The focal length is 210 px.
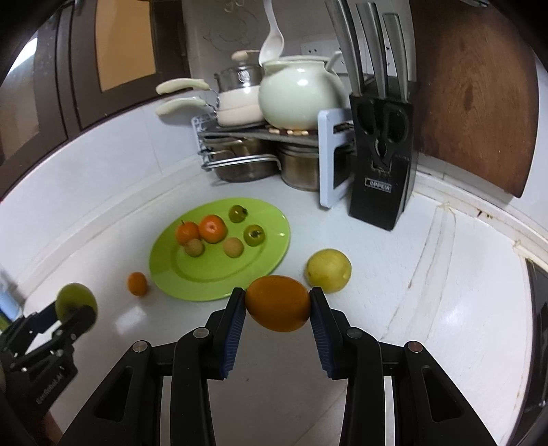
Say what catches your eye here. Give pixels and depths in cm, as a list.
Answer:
- orange [278, 303]: 10.3 cm
- yellow fruit [328, 271]: 21.0 cm

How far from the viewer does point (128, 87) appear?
356 mm

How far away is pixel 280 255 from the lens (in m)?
0.263

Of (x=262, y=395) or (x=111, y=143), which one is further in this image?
(x=111, y=143)

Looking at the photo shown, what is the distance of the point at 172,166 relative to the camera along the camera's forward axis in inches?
20.30

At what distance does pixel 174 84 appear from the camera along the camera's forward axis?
1.143ft

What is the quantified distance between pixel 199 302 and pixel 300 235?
0.573 feet

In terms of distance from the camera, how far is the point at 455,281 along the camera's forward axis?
0.686ft

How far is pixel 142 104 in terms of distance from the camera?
1.348 ft

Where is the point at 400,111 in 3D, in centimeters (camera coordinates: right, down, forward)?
(13.7, -13.9, 17.5)

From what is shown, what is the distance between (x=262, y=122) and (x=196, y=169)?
0.268 metres

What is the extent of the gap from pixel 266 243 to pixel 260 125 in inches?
10.42

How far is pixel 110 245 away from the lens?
0.357 meters

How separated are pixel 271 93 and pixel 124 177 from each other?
0.413 m

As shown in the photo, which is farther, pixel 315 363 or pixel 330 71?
pixel 330 71

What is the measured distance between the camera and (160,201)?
47.7cm

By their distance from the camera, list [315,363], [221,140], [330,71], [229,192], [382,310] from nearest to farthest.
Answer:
[315,363], [382,310], [330,71], [221,140], [229,192]

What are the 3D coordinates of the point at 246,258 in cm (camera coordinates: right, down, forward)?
(-4.1, 3.0, 28.6)
